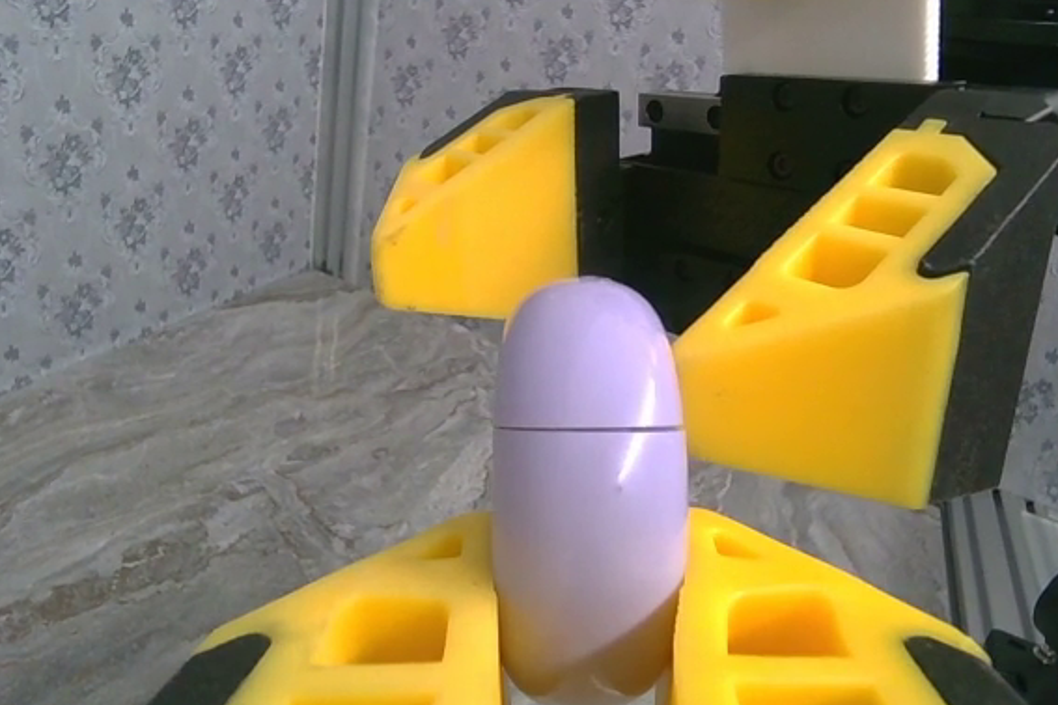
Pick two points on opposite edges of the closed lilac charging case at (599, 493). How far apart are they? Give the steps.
Real size ≈ 2.0 cm
Edge pixels: (491, 493), (687, 493)
Size in the image = 687 - 491 = 196 px
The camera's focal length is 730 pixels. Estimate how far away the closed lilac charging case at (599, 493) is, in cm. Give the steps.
Distance from the camera = focal length * real size / size in the image = 730 * 2.0 / 196 = 7.4 cm
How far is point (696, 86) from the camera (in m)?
0.717
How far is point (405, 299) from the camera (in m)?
0.162
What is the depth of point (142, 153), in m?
0.638
